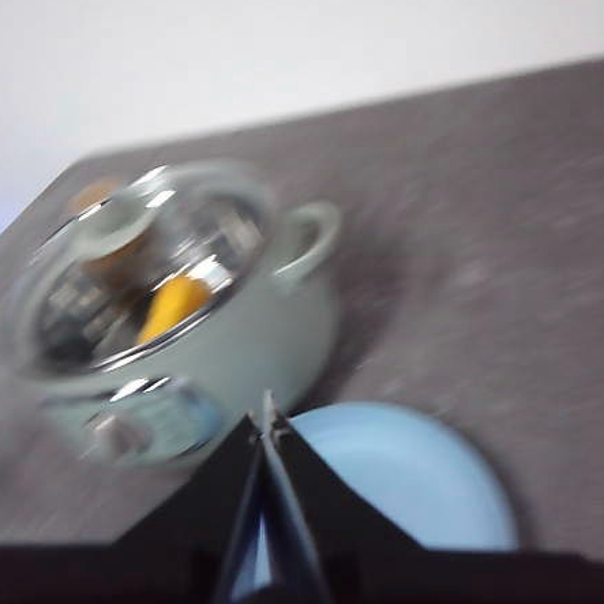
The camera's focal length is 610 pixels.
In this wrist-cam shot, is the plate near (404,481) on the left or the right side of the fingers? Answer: right
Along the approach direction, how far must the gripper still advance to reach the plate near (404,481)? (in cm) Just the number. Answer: 21.1
